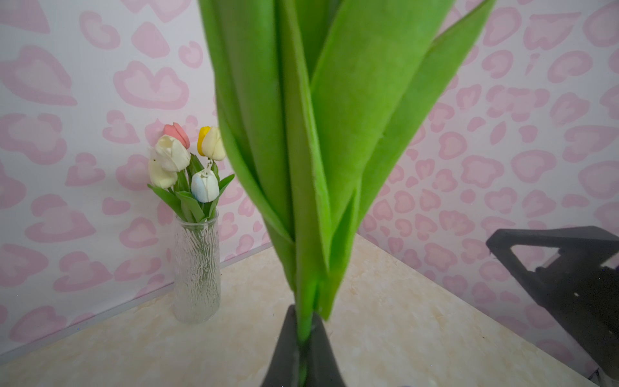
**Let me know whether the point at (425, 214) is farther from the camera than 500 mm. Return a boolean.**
True

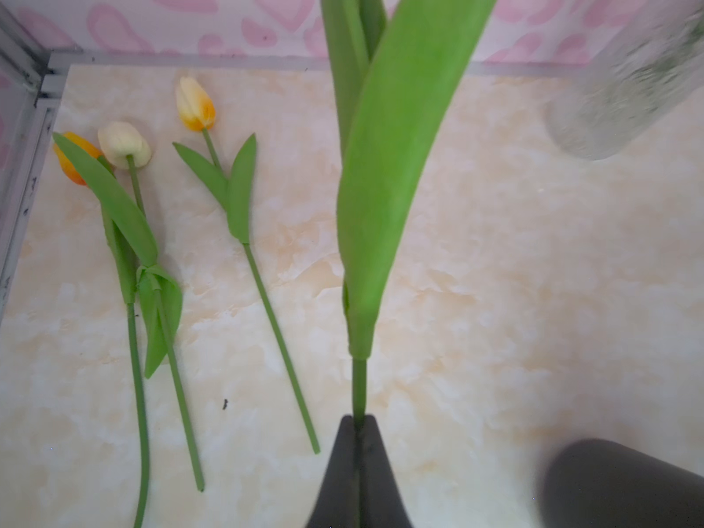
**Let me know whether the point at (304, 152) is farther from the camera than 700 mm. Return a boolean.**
False

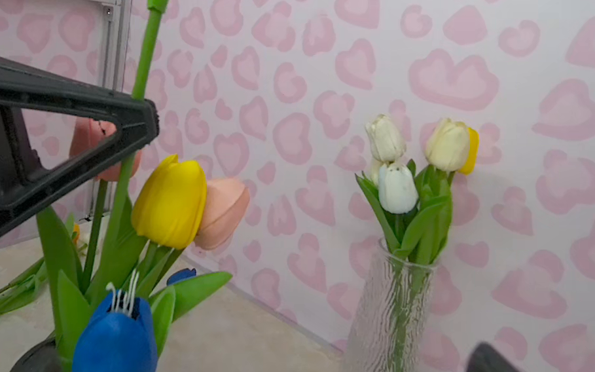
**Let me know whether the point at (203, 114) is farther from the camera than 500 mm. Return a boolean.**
True

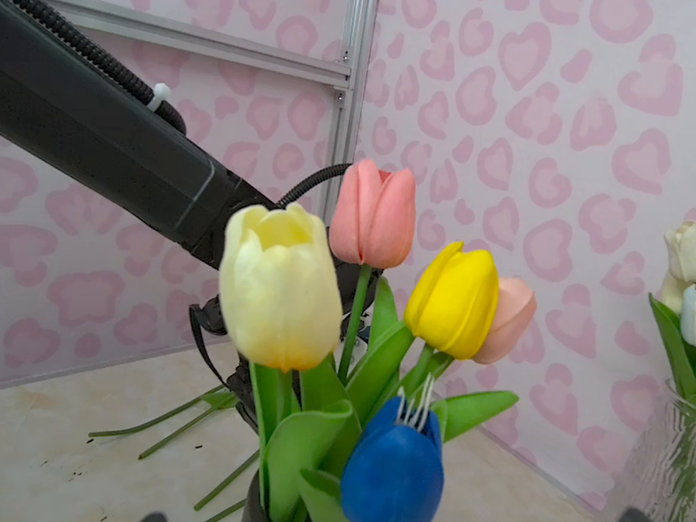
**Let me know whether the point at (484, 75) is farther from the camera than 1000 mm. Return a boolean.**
False

